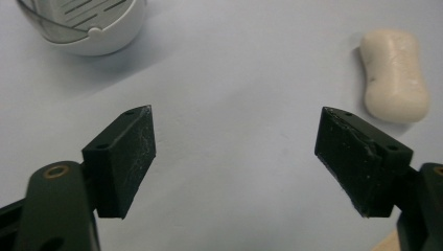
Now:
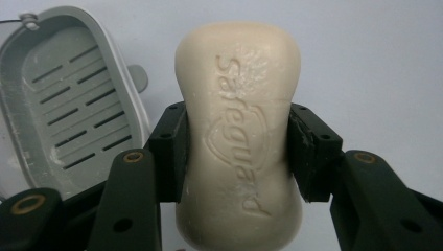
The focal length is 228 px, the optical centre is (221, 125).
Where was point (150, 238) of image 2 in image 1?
on the gripper
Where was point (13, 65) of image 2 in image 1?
out of view
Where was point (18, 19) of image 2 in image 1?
out of view
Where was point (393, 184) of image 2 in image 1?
on the gripper
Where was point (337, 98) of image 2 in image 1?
[306, 11]
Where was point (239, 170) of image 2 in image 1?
out of view
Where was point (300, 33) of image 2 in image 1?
out of view
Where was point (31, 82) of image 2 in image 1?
out of view
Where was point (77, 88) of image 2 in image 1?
out of view
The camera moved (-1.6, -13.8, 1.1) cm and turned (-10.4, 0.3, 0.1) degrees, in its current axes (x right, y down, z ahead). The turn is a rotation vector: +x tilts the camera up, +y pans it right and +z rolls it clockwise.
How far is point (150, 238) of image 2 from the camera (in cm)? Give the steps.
In image 1: it moves with the camera, so can't triangulate
Depth by eye ≈ 4.7 cm
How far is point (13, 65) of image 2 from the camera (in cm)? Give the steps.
In image 1: out of view, so can't triangulate
Depth by eye ≈ 15.5 cm
